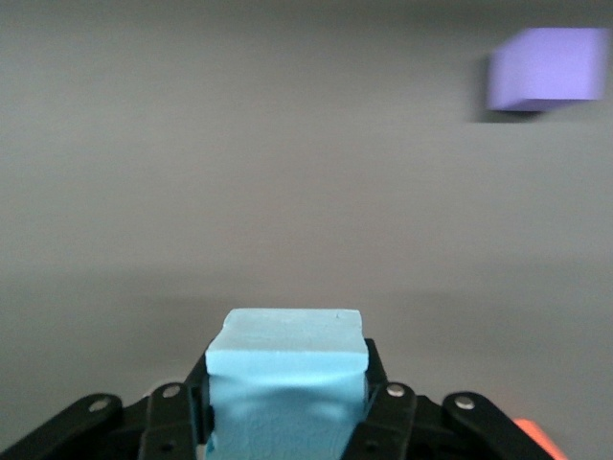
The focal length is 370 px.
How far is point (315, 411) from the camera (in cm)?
13.7
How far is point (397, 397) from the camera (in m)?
0.112
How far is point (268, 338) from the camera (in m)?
0.152
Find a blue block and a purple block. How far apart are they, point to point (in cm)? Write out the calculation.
Blue block: pixel (285, 369), depth ≈ 13.7 cm
Purple block: pixel (548, 69), depth ≈ 32.4 cm
Difference in the image plane ≈ 29.3 cm
Depth difference = 32.4 - 13.7 = 18.7 cm
Distance = √(difference in the image plane² + depth difference²) = √(29.3² + 18.7²) = 34.8 cm
